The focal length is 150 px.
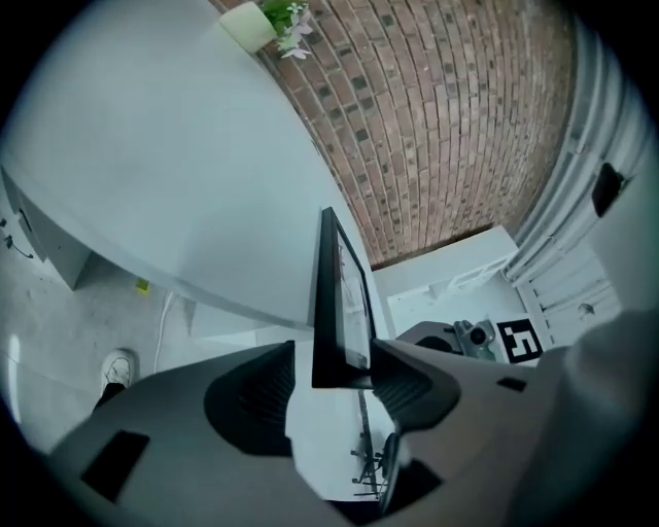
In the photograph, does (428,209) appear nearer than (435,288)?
Yes

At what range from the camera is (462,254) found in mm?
936

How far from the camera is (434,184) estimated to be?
65.3 centimetres

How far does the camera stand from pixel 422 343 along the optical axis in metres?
0.14

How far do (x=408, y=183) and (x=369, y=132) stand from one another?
0.32 m

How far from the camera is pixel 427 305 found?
181.4cm

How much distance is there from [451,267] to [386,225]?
1.946ft

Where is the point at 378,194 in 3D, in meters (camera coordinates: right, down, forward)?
(0.240, -0.345, 0.695)

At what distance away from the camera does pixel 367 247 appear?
1050mm

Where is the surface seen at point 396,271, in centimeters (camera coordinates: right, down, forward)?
(51.6, 4.8, 112.0)

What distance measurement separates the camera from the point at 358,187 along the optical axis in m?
0.66

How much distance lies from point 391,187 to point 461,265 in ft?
2.59

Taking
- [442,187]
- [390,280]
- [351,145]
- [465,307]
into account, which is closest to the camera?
[351,145]

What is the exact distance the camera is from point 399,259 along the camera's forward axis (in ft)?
4.07

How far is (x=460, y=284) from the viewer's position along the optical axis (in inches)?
42.87

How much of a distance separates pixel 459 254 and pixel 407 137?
924 mm

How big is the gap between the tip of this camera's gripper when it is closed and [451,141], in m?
0.86

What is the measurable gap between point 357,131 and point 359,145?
0.185 ft

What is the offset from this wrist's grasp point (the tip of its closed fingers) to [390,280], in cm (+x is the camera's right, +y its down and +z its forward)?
(45.5, 6.4, 100.3)

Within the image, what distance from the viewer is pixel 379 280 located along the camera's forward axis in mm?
1152

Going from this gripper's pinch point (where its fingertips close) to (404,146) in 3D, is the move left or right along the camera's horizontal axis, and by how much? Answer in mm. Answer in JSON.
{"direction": "right", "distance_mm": 295}

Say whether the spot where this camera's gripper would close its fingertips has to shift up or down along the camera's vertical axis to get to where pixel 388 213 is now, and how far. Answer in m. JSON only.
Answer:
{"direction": "up", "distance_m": 0.339}

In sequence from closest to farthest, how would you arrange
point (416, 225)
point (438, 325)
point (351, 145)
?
1. point (438, 325)
2. point (351, 145)
3. point (416, 225)

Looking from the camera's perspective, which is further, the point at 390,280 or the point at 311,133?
the point at 390,280

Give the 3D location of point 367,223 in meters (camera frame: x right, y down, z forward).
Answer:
(0.218, -0.236, 0.858)

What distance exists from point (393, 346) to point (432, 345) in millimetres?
121

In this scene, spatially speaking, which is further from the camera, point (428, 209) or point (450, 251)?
point (450, 251)
